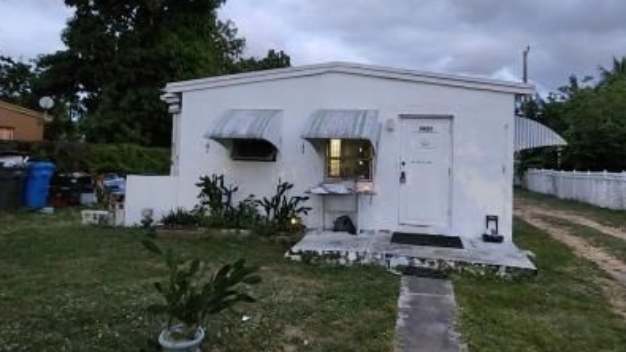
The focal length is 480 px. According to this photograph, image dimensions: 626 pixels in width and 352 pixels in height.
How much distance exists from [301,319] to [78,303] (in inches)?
88.4

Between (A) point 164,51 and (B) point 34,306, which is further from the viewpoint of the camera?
(A) point 164,51

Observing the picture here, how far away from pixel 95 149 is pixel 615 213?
1591 centimetres

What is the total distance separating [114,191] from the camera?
44.4 feet

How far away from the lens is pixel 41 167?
11.9 metres

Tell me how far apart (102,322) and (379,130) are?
5355mm

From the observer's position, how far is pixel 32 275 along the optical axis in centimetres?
599

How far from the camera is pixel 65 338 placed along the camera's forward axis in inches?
158

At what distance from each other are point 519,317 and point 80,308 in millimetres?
4291

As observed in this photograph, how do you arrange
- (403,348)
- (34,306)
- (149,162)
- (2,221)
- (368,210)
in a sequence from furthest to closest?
(149,162) → (2,221) → (368,210) → (34,306) → (403,348)

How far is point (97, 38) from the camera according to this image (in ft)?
66.5

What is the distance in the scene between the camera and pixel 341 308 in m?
4.86

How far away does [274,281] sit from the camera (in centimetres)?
578

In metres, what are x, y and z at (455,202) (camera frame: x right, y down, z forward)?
(2.45, 0.44, 8.06)

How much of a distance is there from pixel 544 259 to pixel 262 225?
4725mm

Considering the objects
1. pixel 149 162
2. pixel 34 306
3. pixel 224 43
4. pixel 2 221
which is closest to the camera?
pixel 34 306

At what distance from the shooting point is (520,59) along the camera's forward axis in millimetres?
30536

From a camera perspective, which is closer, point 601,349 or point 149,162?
point 601,349

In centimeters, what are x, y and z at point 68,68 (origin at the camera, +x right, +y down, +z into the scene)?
(-1065, -472, 2109)

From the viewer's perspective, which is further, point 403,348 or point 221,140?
point 221,140

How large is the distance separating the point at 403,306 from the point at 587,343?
1675 mm

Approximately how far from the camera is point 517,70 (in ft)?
109

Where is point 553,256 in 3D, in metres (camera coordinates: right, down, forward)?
(4.04, 1.33, 7.85)
